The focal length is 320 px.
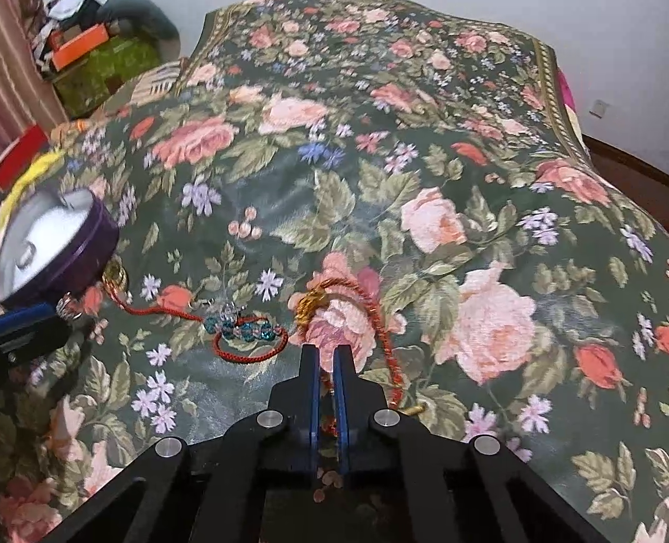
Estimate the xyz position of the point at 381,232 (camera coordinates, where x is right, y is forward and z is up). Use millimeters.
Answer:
(24, 160, 19)

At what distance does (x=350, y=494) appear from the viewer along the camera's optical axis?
9.1 centimetres

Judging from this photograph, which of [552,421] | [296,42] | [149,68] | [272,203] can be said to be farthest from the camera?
[149,68]

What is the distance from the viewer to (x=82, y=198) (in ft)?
0.568

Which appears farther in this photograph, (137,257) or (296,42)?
(296,42)

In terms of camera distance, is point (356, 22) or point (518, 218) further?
point (356, 22)

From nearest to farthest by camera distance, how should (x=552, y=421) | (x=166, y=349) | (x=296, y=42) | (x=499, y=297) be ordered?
1. (x=552, y=421)
2. (x=499, y=297)
3. (x=166, y=349)
4. (x=296, y=42)

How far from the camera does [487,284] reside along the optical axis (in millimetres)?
124

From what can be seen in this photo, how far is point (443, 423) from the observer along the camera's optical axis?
96 mm

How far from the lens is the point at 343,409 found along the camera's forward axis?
8.4cm

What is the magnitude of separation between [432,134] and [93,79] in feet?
5.290

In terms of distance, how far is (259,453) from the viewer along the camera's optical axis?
0.216 ft

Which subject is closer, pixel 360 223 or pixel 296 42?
pixel 360 223

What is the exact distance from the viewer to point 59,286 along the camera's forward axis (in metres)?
0.140

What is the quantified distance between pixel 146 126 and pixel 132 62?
1.508 m

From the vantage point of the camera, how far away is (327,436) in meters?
0.114

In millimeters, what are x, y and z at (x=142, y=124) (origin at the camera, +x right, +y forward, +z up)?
(-167, 226, 131)

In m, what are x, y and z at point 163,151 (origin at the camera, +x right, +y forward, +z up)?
(-0.120, 0.194, 0.085)

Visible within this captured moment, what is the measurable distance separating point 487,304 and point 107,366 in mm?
184

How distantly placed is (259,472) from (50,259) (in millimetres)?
178

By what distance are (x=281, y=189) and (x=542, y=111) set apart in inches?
21.75

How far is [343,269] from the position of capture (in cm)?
15.9

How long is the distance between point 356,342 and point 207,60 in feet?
1.795
